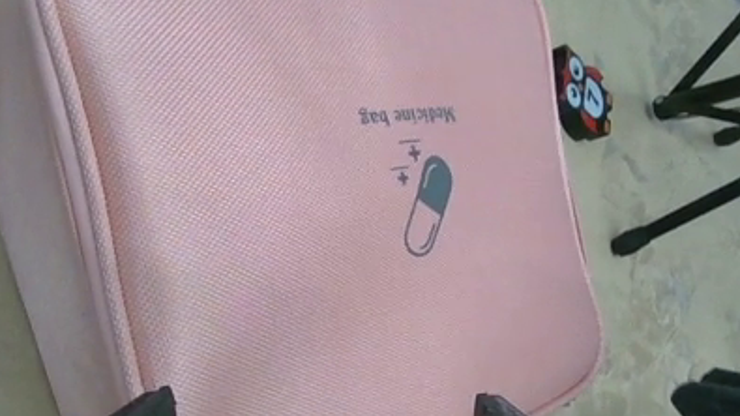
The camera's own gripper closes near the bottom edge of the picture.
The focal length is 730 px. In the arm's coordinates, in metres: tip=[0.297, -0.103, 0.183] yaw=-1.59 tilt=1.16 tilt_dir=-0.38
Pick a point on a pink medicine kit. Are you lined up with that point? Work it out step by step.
Pink medicine kit: at (265, 126)
Where the gripper would land, going straight down: (41, 410)
Error right in the picture ≈ 0.029 m
Error up in the picture ≈ 0.090 m
Picture right, in the arm's axes = (cos(yaw), sin(yaw)) = (cos(-1.59), sin(-1.59)) = (-0.019, -1.000)
Picture up, in the arm's axes = (-sin(yaw), cos(yaw)) = (1.000, -0.019)
Move = error right · picture right + error up · picture up = 0.029 · (-0.019, -1.000) + 0.090 · (1.000, -0.019) = (0.089, -0.031) m
Goal = tip + move = (0.297, -0.103) + (0.089, -0.031) = (0.386, -0.134) m
Length of the move = √(0.089² + (-0.031)²) = 0.094 m
Lined up (within 0.02 m)? 0.094 ≥ 0.02, so no
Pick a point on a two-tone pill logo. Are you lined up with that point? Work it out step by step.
Two-tone pill logo: at (435, 184)
Where the gripper would land, going straight down: (41, 410)
Error right in the picture ≈ 0.106 m
Error up in the picture ≈ 0.087 m
Picture right, in the arm's axes = (cos(yaw), sin(yaw)) = (cos(-1.59), sin(-1.59)) = (-0.019, -1.000)
Picture up, in the arm's axes = (-sin(yaw), cos(yaw)) = (1.000, -0.019)
Move = error right · picture right + error up · picture up = 0.106 · (-0.019, -1.000) + 0.087 · (1.000, -0.019) = (0.085, -0.108) m
Goal = tip + move = (0.297, -0.103) + (0.085, -0.108) = (0.382, -0.211) m
Length of the move = √(0.085² + (-0.108)²) = 0.137 m
Lined up (within 0.02 m)? 0.137 ≥ 0.02, so no
